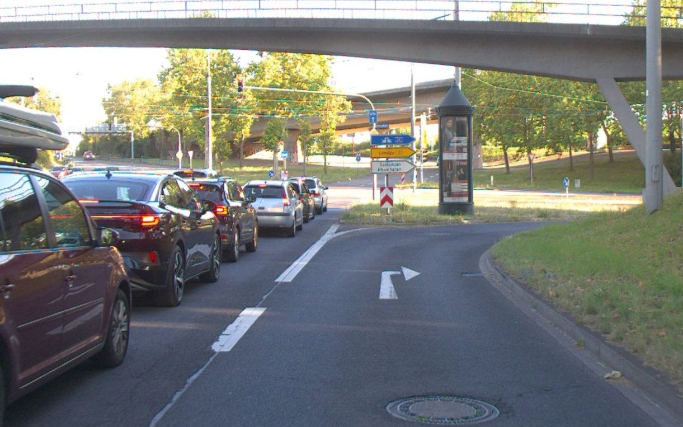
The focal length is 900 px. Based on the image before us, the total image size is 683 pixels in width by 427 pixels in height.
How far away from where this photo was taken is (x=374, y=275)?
14.4 metres

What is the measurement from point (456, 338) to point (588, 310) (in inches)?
59.0

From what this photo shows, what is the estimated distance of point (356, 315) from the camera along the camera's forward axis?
9.93m

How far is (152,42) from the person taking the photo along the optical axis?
3242 cm

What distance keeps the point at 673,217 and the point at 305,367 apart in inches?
459

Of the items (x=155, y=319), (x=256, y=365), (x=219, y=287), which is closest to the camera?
(x=256, y=365)

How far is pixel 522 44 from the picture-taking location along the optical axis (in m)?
28.4

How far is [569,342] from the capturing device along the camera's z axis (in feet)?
27.7

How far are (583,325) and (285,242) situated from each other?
522 inches

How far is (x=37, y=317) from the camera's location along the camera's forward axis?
5.76 m

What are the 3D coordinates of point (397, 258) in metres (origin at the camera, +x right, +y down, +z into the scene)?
(1.12, 0.84, 17.83)

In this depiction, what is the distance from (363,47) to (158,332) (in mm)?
22185

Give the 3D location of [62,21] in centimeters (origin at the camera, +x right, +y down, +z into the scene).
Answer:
(-968, -636, 3182)

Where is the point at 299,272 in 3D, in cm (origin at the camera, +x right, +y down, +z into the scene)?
(-67, 90, 1468)

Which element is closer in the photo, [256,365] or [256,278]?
[256,365]

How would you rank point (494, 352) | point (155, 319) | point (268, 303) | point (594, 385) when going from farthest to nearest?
point (268, 303)
point (155, 319)
point (494, 352)
point (594, 385)

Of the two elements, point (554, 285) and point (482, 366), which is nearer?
point (482, 366)

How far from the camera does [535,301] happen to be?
11018 millimetres

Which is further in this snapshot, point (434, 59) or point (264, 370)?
point (434, 59)

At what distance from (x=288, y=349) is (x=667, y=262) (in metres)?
7.02

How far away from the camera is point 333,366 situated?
715 cm

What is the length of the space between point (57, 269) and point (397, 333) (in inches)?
150

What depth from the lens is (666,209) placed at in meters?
18.0
